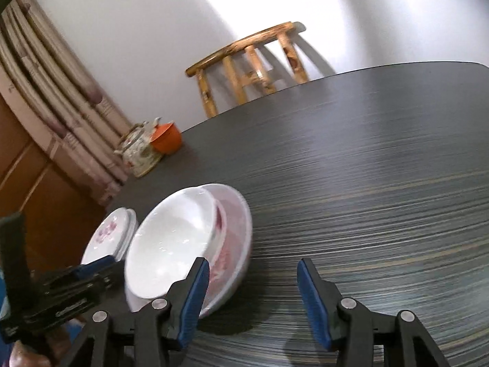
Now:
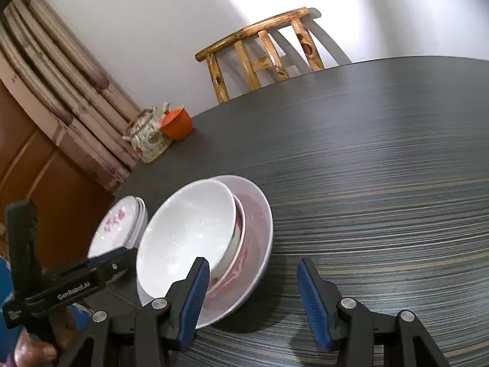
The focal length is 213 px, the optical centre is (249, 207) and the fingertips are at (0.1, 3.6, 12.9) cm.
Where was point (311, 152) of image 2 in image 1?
[296, 160]
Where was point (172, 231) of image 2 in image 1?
[159, 237]
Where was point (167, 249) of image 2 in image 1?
[155, 254]
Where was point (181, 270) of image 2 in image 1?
[169, 273]
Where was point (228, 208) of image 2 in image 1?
[210, 214]
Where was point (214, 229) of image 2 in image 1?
[197, 234]
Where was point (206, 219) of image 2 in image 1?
[190, 225]
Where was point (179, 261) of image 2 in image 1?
[167, 265]
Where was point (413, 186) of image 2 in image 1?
[396, 185]
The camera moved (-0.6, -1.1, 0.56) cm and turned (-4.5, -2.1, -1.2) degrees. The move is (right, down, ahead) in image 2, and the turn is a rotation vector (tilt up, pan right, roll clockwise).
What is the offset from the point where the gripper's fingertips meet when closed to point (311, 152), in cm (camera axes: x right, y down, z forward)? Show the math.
Same point in image 1: (296, 160)
Lens distortion: small
With the camera's turn undone = (296, 160) rotated by (4.5, 2.1, 1.2) degrees = (307, 143)
Shift in y = 143 - 152 = -9 px, too small to triangulate
Depth by eye ≈ 25.5 cm
Right of the camera ≈ 7.8 cm
Down from the camera ≈ -7.0 cm
Offset = (right, down, depth) - fingertips = (7.8, -7.0, 25.5) - (0.1, 3.6, 12.9) = (7.7, -10.6, 12.6) cm
Between the fingers? no
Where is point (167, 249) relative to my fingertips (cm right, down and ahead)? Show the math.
Same point in image 1: (155, 254)
Lens distortion: too large to triangulate
Depth by eye ≈ 19.0 cm
Right of the camera ≈ -7.9 cm
Down from the camera ≈ 4.0 cm
Offset = (right, down, depth) - fingertips = (-7.9, 4.0, 19.0) - (0.1, 3.6, 12.9) = (-8.0, 0.4, 6.1) cm
Between the fingers? no
